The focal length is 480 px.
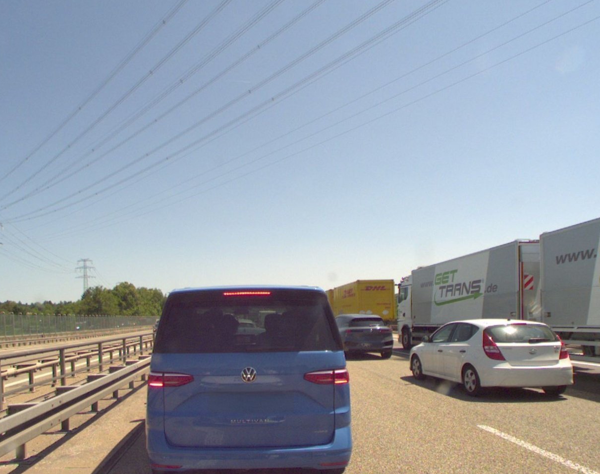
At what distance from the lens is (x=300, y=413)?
13.1 feet

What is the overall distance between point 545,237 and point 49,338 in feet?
179

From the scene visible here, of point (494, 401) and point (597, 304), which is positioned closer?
point (494, 401)

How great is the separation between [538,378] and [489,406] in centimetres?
132

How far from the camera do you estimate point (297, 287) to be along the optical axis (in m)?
4.29

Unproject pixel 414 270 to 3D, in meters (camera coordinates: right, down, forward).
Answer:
(4.90, 1.56, 22.33)

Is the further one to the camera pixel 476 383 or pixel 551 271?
pixel 551 271

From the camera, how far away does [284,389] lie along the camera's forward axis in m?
4.04

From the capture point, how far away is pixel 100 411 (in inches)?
275

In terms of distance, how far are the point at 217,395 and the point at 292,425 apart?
70cm

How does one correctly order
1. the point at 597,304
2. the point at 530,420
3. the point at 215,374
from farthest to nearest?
1. the point at 597,304
2. the point at 530,420
3. the point at 215,374

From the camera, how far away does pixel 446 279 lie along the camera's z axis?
63.2 ft

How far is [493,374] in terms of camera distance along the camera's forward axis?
9.07m

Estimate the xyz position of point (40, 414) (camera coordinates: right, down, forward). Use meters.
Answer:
(-2.55, 1.69, 4.20)

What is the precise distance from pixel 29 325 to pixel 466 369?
53595mm

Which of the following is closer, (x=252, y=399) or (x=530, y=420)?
(x=252, y=399)

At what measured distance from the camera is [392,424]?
681 cm

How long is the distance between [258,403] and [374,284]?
97.4ft

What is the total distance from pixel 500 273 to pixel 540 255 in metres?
1.86

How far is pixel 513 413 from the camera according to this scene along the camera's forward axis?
7.81 metres

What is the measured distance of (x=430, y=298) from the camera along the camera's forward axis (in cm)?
2044

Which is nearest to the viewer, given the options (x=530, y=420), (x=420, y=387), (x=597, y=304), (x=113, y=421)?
(x=113, y=421)

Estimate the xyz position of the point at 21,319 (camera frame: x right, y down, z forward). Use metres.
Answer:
(-30.77, 8.68, 48.53)
